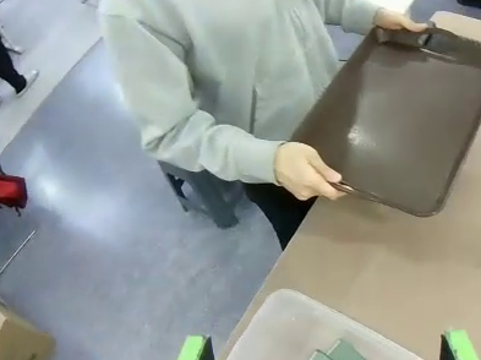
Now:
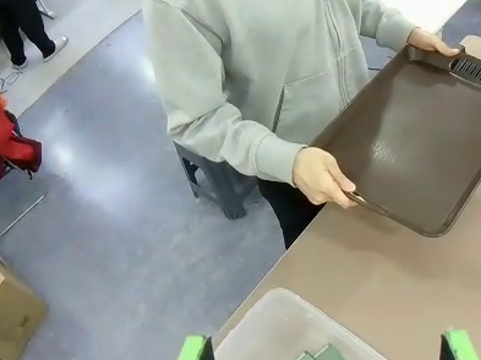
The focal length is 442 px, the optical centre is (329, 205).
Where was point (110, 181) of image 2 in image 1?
[98, 207]
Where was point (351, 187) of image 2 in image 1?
[337, 178]
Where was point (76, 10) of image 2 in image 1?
[43, 41]
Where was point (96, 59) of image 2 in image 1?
[68, 88]
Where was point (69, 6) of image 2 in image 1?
[35, 39]
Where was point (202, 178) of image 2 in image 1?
[189, 191]
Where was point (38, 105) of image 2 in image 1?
[17, 142]
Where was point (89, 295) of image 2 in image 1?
[93, 324]
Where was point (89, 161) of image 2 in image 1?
[75, 189]
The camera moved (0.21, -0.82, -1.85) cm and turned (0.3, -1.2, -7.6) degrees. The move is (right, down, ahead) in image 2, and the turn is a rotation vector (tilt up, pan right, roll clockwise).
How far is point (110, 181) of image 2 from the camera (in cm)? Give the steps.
Same point in image 1: (98, 207)
Lens distortion: too large to triangulate
Depth by eye ~ 221.0 cm
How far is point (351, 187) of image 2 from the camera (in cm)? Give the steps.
Same point in image 1: (337, 178)
Lens distortion: small
Without the rotation = (337, 178) rotated by (-0.3, 1.2, 7.6) degrees = (350, 182)
Shift in y = 182 - 187 = -5 px, too small to triangulate
Depth by eye ~ 68.8 cm
